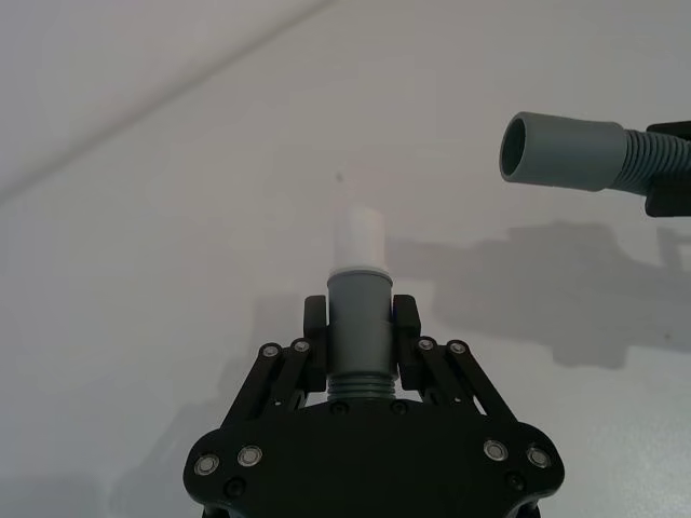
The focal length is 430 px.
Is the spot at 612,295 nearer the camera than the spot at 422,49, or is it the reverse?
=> The spot at 612,295
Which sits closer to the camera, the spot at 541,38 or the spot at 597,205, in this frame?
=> The spot at 597,205
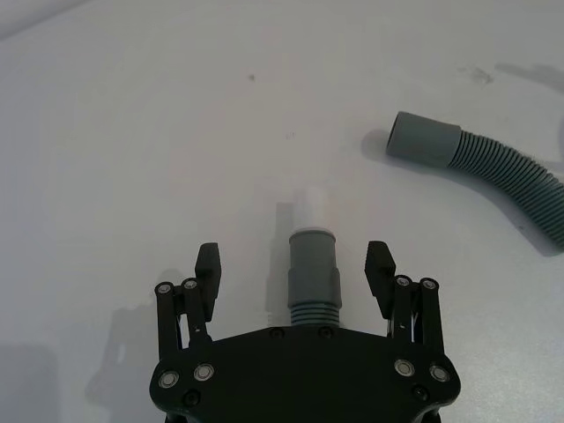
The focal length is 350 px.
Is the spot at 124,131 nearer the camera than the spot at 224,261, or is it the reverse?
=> The spot at 224,261
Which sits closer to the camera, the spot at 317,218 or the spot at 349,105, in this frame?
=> The spot at 317,218
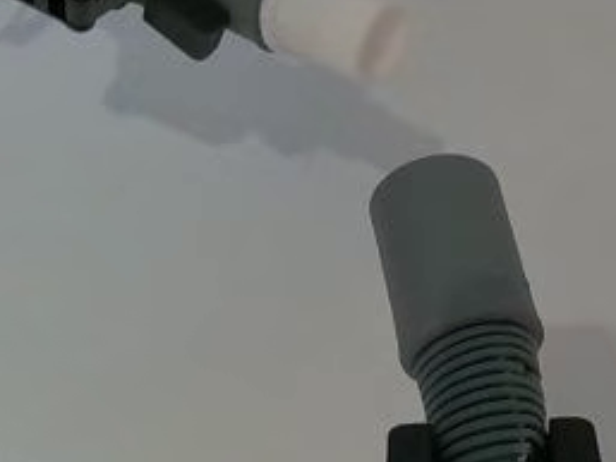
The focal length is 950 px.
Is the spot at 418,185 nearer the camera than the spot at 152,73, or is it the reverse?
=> The spot at 418,185
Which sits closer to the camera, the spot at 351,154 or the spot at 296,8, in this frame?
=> The spot at 296,8
